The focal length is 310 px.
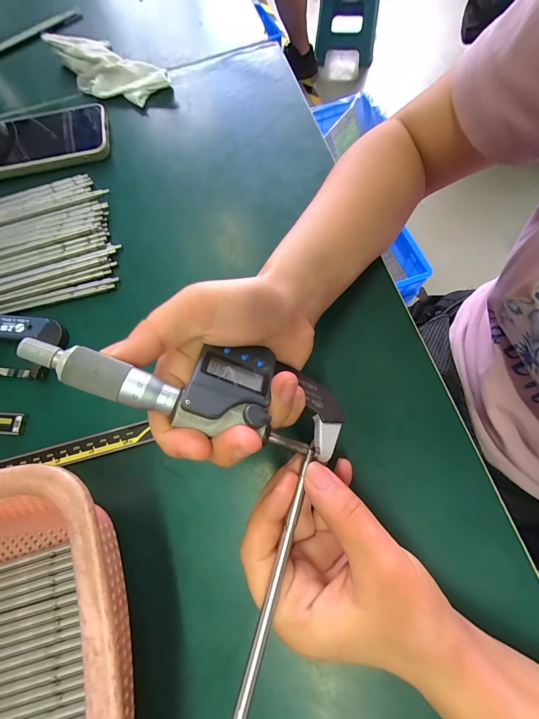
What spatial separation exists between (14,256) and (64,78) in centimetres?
24.9

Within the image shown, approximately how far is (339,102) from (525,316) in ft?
3.544

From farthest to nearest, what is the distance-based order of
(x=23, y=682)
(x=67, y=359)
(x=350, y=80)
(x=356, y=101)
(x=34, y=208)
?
(x=350, y=80) > (x=356, y=101) > (x=34, y=208) > (x=23, y=682) > (x=67, y=359)

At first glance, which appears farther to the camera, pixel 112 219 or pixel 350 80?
pixel 350 80

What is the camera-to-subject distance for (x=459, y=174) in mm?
250

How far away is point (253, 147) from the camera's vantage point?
320 mm

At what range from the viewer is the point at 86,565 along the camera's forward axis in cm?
14.2

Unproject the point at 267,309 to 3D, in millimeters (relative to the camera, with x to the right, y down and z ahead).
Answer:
(-1, -27, 164)

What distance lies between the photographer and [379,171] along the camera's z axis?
23.3 centimetres

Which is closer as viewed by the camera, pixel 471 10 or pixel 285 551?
pixel 285 551

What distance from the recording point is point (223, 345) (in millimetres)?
162

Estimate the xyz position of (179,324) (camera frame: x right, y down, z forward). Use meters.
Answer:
(-0.045, -0.017, 0.154)

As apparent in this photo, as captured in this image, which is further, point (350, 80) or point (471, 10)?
point (350, 80)

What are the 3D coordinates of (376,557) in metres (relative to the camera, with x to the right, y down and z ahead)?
(0.046, 0.085, 0.133)

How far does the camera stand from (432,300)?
443 millimetres

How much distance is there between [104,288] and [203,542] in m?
0.221

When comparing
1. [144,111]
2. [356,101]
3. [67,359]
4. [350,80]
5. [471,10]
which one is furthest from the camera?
[350,80]

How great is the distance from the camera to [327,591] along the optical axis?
0.142m

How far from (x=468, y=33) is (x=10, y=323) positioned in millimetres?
1597

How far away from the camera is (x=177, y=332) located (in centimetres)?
15.5

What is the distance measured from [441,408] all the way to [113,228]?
1.079 feet

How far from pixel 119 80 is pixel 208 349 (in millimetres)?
369

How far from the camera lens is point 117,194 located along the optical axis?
1.020 ft
